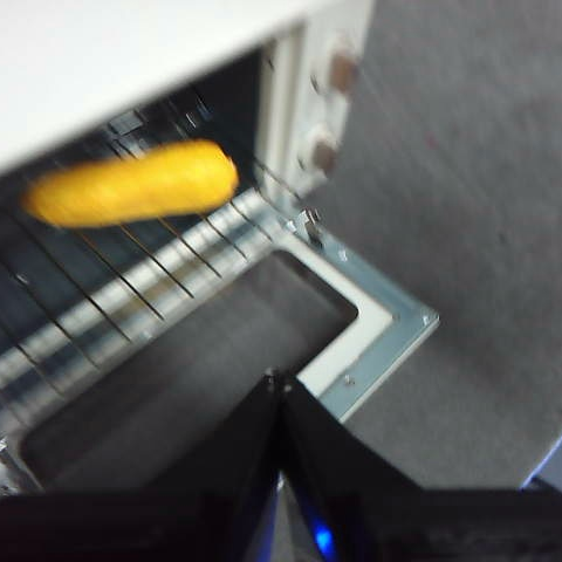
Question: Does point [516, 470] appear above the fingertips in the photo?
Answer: No.

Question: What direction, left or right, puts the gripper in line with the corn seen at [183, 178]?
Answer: Should be left.

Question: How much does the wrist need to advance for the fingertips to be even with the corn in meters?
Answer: 0.232 m forward.

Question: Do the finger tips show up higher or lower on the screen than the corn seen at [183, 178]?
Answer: The finger tips are lower in the image.

